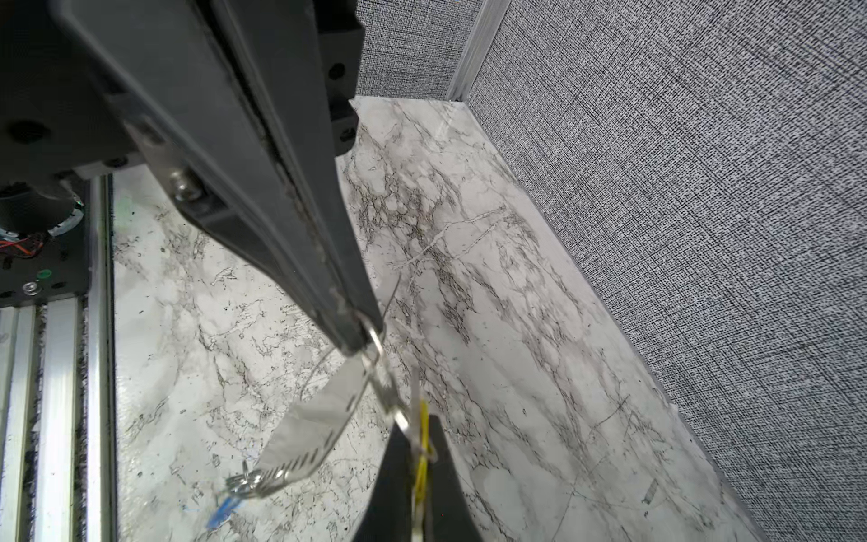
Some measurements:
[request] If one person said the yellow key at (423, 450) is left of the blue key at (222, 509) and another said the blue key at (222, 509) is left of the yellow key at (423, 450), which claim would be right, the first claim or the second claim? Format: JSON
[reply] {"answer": "the second claim"}
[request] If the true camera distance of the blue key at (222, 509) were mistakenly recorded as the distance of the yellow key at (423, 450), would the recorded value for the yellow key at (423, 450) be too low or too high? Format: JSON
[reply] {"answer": "too high"}
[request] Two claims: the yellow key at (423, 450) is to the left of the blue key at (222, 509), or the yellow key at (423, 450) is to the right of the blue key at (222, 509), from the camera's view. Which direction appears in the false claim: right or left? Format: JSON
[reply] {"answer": "left"}
